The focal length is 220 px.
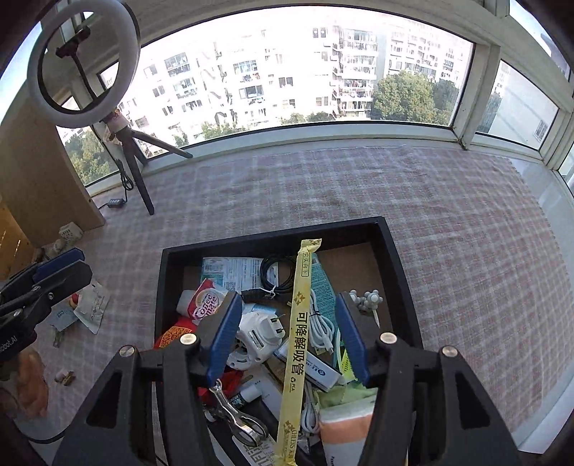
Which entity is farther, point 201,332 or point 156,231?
point 156,231

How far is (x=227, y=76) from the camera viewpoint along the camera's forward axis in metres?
0.337

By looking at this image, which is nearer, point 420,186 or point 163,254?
point 163,254

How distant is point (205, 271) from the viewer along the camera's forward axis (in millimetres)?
285

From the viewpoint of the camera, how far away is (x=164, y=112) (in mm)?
372

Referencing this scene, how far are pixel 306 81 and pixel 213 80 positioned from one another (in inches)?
7.36

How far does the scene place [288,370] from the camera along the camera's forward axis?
0.172 meters

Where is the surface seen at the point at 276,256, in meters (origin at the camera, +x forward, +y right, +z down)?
(0.304, -0.016, 0.024)

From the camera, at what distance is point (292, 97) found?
39.5cm

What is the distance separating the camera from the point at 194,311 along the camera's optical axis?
25.2cm

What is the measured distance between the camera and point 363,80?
0.357 m

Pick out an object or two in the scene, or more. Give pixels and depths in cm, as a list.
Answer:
- black container (394,251): 25.5 cm

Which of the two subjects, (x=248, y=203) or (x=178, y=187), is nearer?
(x=248, y=203)

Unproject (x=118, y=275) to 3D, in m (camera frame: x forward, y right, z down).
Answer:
(0.327, -0.324, 0.070)

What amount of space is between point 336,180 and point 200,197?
0.257 m

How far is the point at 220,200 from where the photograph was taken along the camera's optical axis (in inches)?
15.24

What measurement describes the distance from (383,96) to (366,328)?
1.658 ft

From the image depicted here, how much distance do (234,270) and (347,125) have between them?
40.0 cm
